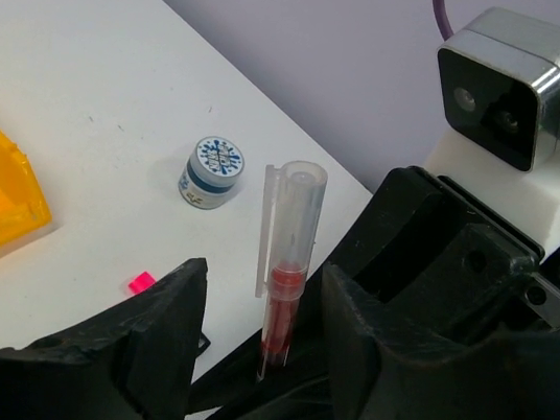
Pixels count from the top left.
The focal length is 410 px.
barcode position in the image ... No barcode in view
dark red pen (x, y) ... (283,284)
